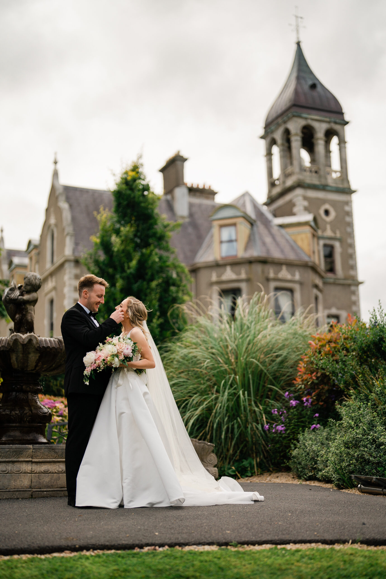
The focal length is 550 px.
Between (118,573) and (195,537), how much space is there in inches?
32.3

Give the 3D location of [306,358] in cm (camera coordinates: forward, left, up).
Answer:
(859, -176, -107)

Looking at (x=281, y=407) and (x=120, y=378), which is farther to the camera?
(x=281, y=407)

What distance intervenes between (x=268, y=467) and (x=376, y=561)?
5629mm

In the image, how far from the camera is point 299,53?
3247 cm

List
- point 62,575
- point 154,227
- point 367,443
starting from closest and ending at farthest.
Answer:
1. point 62,575
2. point 367,443
3. point 154,227

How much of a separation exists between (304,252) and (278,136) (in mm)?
9438

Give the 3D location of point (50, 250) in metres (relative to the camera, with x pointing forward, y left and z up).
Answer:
(25.17, 6.46, 1.79)

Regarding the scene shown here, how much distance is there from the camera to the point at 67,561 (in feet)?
10.1

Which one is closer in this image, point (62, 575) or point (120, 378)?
point (62, 575)

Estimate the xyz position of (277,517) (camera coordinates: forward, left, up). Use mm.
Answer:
(4270, -649, -1762)

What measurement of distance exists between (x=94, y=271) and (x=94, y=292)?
499 inches

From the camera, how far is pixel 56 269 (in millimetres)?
23703

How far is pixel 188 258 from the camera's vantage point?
2452cm

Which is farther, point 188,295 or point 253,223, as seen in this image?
point 253,223

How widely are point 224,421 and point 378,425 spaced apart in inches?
103

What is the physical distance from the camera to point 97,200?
2478 centimetres

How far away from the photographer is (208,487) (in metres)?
5.39

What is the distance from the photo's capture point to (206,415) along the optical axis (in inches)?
350

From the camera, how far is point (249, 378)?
912 cm

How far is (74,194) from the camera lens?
24.6 metres

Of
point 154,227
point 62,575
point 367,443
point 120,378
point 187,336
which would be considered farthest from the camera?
point 154,227

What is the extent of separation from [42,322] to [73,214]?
5271mm
